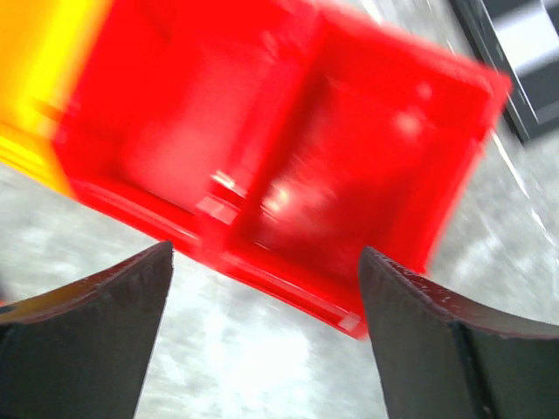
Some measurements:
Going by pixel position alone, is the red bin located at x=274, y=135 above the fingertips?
yes

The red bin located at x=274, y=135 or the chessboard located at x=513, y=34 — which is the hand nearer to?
red bin

